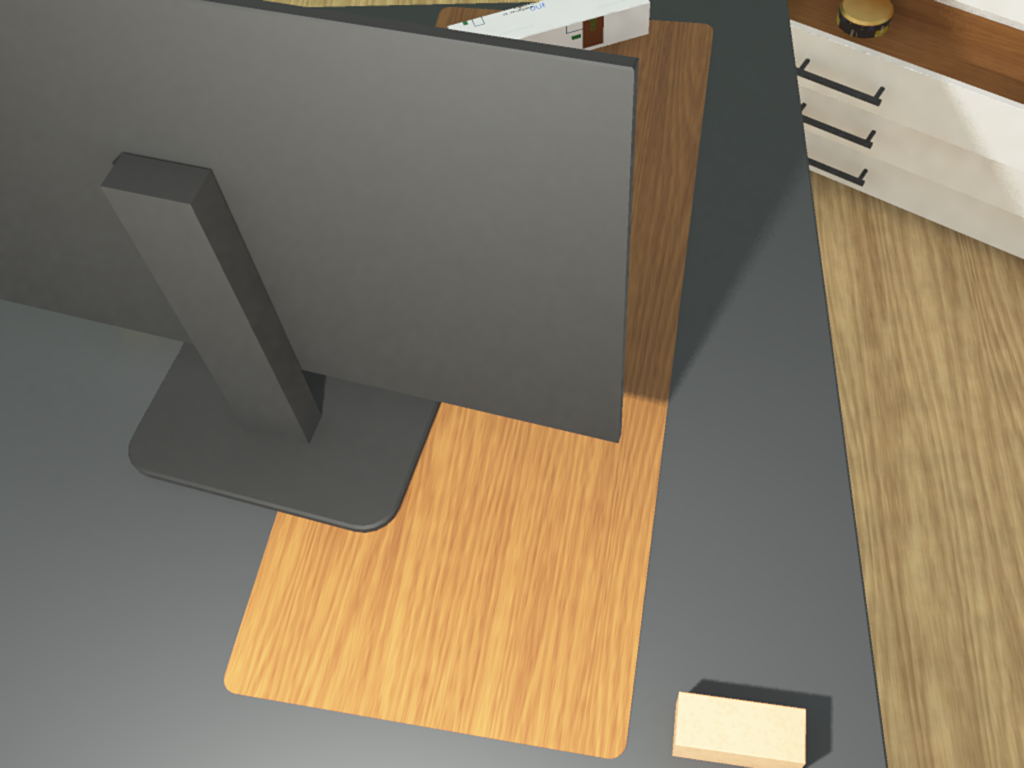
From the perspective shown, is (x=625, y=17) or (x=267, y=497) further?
(x=625, y=17)

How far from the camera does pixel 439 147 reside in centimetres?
49.4

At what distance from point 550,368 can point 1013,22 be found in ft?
4.10

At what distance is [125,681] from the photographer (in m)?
0.71

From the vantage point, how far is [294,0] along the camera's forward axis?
2231 mm

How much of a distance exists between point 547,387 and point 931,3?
135.5 centimetres

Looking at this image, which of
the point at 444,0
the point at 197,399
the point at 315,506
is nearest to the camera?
the point at 315,506

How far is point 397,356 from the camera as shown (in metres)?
0.68

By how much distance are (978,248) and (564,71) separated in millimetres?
1547

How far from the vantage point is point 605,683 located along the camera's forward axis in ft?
2.24

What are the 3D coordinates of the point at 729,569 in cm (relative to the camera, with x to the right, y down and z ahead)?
(15.1, 12.8, 71.8)

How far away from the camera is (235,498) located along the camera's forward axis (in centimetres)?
76.6

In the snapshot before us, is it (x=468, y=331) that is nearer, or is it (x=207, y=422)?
(x=468, y=331)

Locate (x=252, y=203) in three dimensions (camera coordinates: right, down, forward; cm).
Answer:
(-14.5, -10.1, 58.0)

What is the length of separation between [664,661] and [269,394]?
32.6 cm

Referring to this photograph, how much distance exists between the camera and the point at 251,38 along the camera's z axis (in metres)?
0.47

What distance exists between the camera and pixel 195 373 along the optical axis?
821mm
